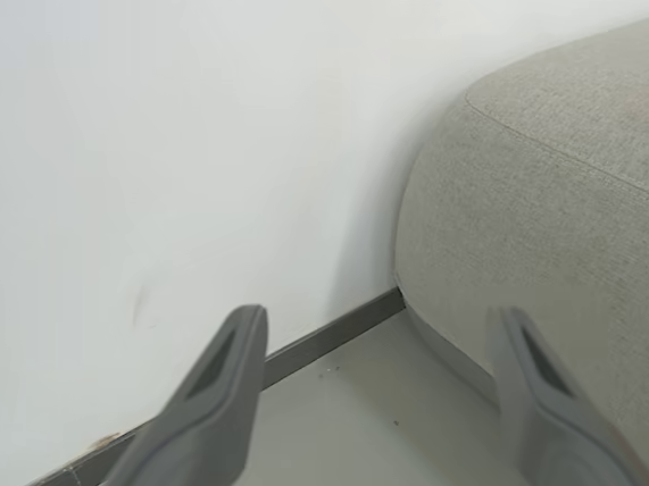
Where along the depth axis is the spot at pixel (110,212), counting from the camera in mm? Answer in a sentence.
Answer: From the look of it, the spot at pixel (110,212) is 420 mm from the camera.
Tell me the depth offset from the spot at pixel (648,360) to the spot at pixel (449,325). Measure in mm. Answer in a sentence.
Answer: The spot at pixel (449,325) is more remote from the camera than the spot at pixel (648,360) by 174 mm.
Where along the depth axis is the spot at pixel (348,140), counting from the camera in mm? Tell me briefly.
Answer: The depth of the spot at pixel (348,140) is 507 mm.
